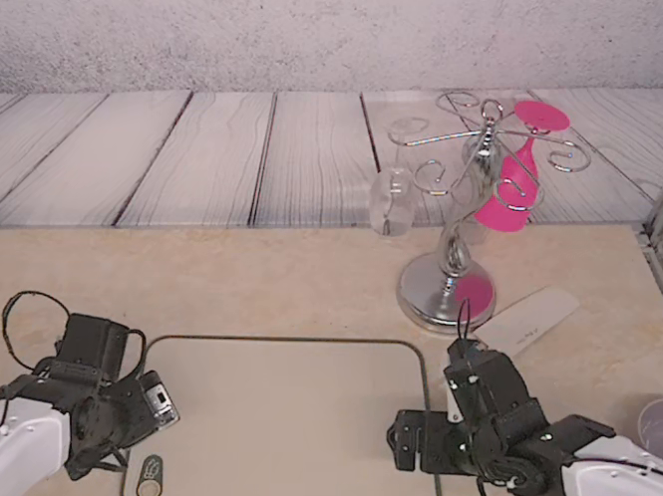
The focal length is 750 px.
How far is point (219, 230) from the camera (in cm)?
125.4
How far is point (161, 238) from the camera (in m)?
1.238
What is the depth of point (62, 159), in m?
1.170
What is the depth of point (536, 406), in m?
0.699
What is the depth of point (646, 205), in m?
1.241
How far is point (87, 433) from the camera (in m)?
0.671
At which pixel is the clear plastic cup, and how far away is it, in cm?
(391, 199), 108.7 cm
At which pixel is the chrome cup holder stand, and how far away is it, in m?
(448, 293), 1.131 m
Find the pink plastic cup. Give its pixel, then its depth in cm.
(519, 180), 102.6 cm
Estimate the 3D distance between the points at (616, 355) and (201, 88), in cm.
70.9
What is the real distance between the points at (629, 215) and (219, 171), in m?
0.688
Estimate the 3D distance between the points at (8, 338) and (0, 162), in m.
0.518
